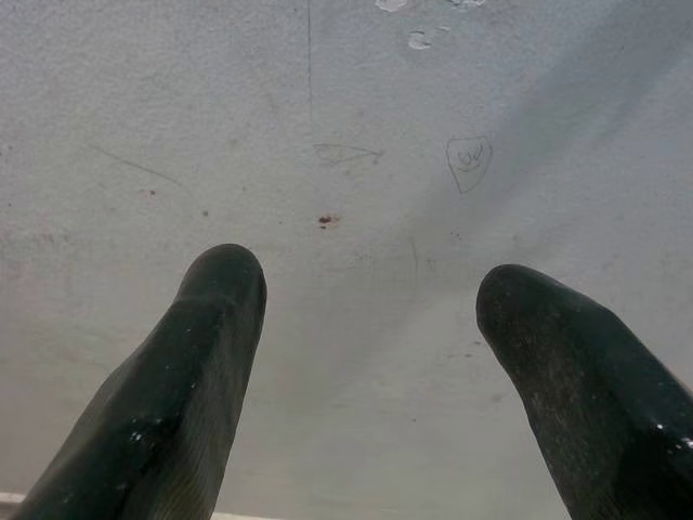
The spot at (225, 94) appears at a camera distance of 11.4 inches.
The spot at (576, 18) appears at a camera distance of 9.8 inches.
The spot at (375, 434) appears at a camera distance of 20.1 inches.
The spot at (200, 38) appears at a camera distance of 10.6 inches.
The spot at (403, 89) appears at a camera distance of 11.0 inches.
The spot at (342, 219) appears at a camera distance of 13.4 inches.
